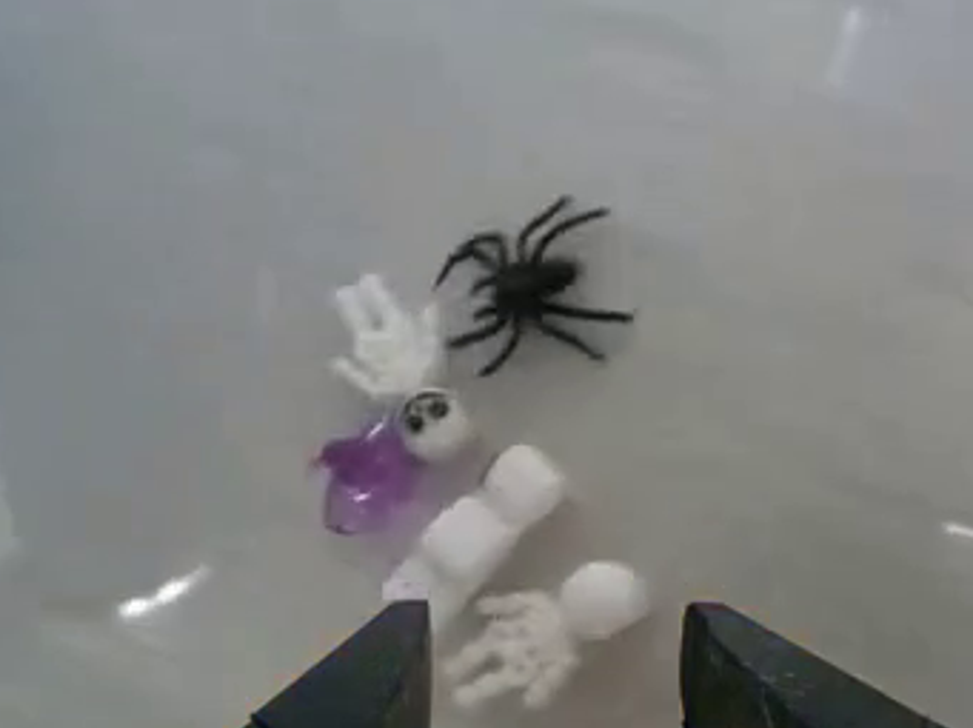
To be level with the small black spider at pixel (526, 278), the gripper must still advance 6.8 centimeters.
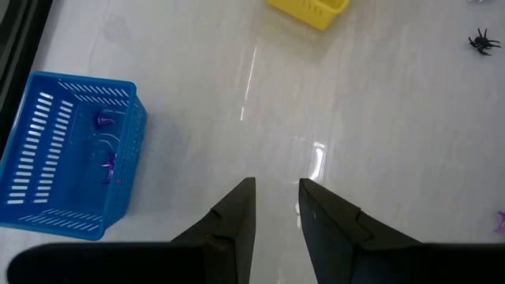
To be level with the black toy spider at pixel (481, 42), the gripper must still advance 22.9 centimeters.
